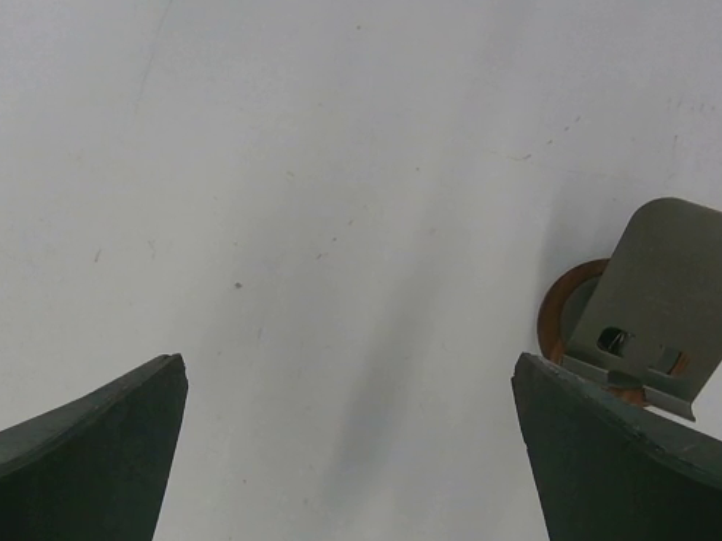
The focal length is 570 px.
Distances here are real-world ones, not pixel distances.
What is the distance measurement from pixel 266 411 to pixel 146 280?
12.4 centimetres

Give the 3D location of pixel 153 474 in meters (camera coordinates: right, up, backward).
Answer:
(-0.047, -0.046, -0.125)

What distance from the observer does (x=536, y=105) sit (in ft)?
1.33

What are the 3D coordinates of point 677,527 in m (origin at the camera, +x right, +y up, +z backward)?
(0.042, -0.034, -0.073)

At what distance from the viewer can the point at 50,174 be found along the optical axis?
1.373ft

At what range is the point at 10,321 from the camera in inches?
15.09

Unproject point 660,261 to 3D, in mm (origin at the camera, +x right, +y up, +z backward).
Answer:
(137, 4, -263)

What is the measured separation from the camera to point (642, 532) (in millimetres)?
82

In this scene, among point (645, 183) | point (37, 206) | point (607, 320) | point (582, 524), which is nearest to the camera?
point (582, 524)

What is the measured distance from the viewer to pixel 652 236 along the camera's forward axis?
0.26 metres

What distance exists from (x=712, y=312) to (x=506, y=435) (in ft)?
0.43

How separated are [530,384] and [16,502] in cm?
10.8

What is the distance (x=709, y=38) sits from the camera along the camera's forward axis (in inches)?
16.24

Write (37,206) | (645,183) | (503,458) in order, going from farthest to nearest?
(37,206) > (645,183) > (503,458)

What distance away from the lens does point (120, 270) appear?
390 mm

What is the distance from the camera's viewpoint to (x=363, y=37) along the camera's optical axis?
1.430ft

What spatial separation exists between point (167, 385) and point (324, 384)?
0.23m

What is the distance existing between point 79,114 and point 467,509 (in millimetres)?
393

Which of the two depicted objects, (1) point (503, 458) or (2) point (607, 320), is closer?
(2) point (607, 320)

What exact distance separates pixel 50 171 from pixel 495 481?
377mm

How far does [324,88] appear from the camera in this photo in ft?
1.39

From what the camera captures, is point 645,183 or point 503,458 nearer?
point 503,458

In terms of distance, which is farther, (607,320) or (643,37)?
(643,37)
